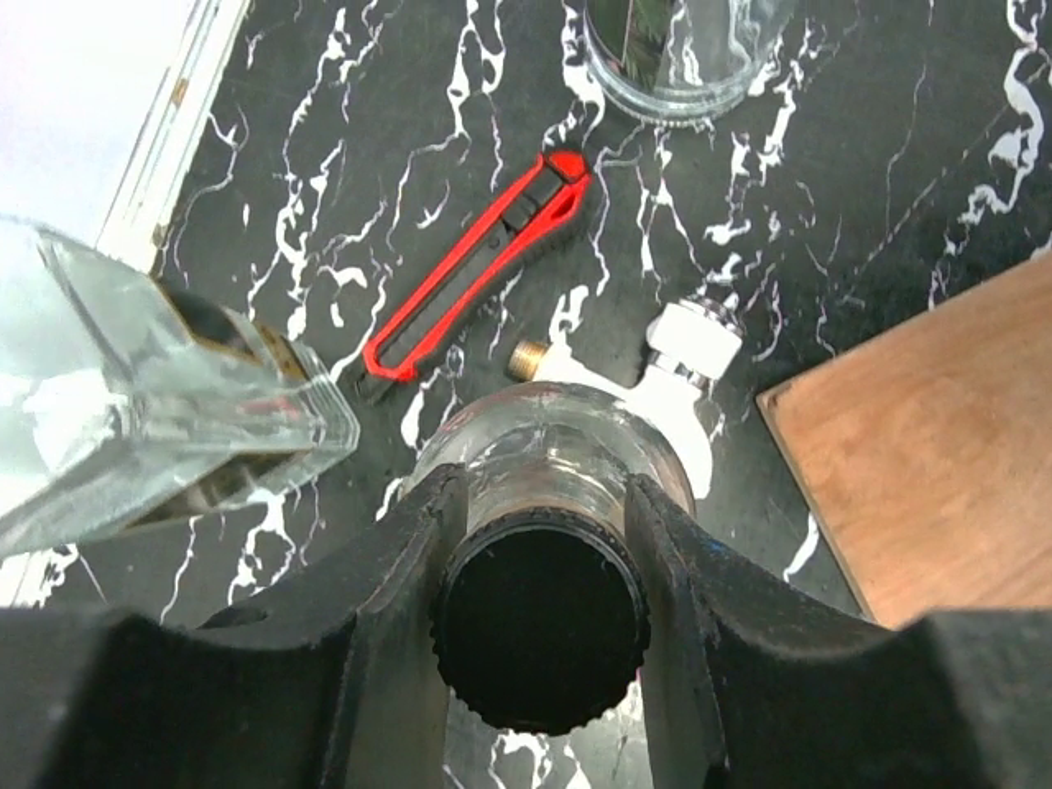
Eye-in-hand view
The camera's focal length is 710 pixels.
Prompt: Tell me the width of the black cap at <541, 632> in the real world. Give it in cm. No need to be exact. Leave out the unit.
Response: 3

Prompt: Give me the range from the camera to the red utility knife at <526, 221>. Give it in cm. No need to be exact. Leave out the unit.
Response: 33

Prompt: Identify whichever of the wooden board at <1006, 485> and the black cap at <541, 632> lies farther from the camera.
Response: wooden board

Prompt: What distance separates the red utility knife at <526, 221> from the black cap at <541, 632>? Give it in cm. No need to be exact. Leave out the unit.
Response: 26

